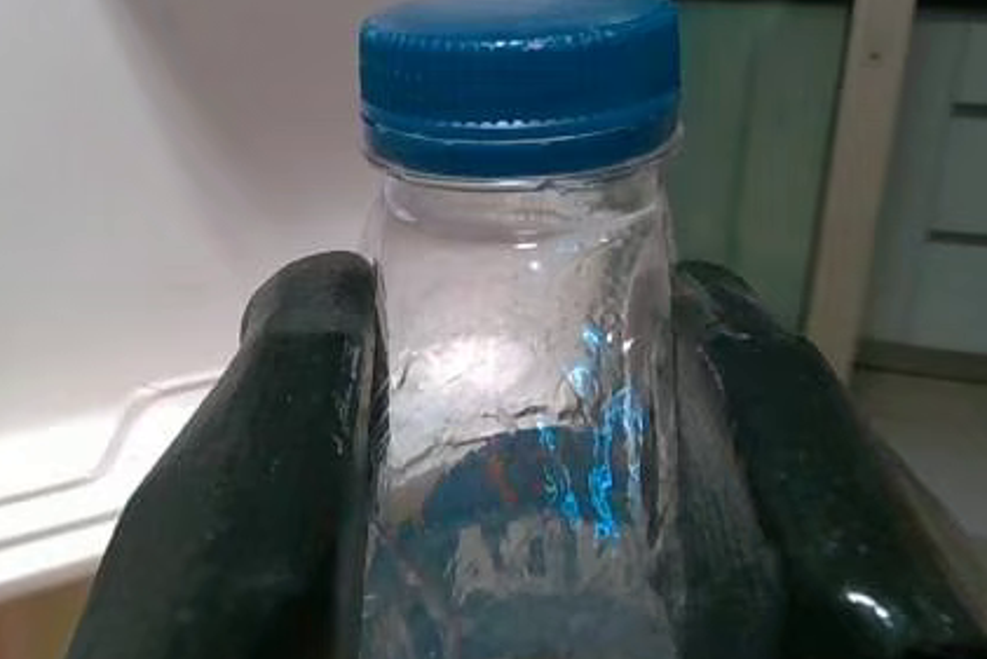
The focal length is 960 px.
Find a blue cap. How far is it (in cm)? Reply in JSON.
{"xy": [526, 83], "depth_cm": 7.3}
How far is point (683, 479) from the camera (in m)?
0.082
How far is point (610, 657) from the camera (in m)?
0.085
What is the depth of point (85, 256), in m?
0.341
